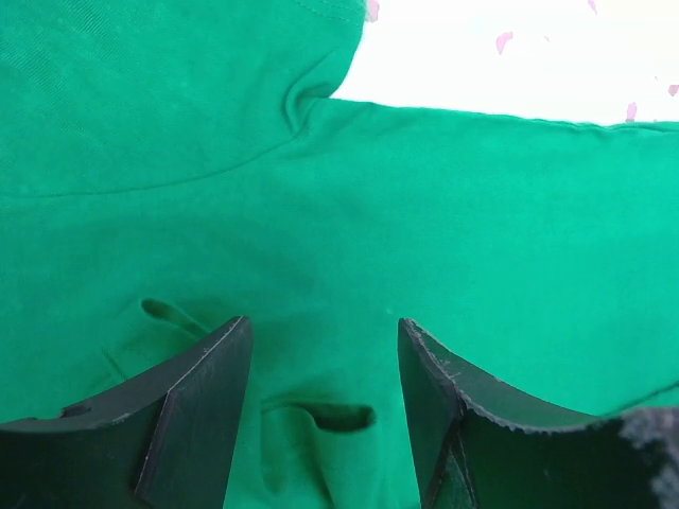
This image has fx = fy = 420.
In this image, the depth of the point at 150,270 is roughly 16 cm.
Relative to the camera, the point at 143,332 sits at a depth of 16 cm.
Depth comparison of the point at 312,73 and the point at 120,275: the farther is the point at 312,73.
Relative to the camera, the point at 351,391 sits at a depth of 20 cm.
The distance from the camera to the point at 385,65 comes out to 21 cm.
From where the picture was taken, the point at 428,320 is about 22 cm away.
A straight line from the point at 351,391 to the point at 143,332 would be 10 cm long.
